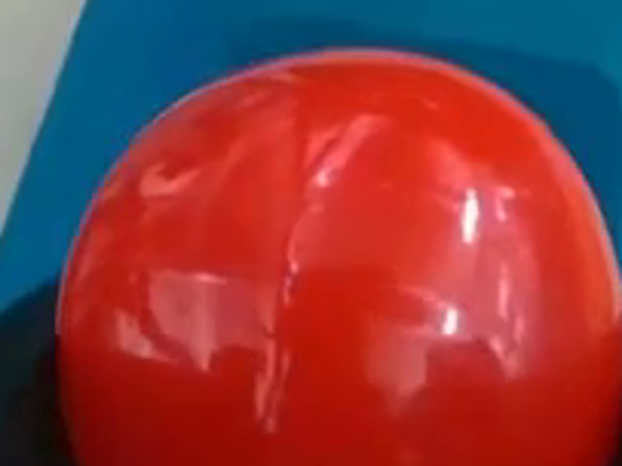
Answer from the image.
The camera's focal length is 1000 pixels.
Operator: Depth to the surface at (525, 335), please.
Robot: 8.3 centimeters
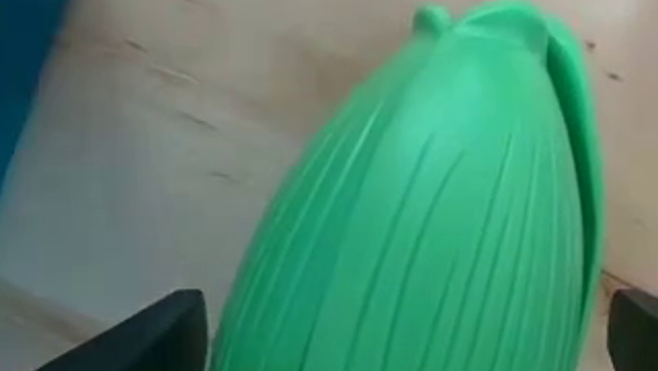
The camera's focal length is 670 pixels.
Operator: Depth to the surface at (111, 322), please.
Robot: 12.5 centimeters
